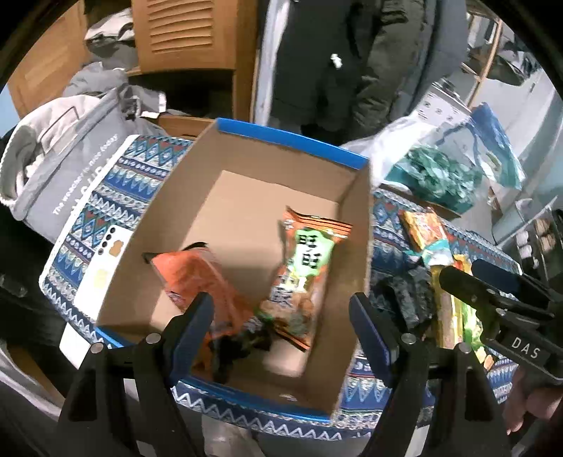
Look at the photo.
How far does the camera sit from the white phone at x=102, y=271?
253 mm or so.
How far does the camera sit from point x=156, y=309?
245 mm or so.
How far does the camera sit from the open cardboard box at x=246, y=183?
356 mm or so.
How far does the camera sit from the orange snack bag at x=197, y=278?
207 mm or so.
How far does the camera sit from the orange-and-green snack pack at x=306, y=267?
231 mm or so.
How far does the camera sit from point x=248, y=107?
655 mm or so.
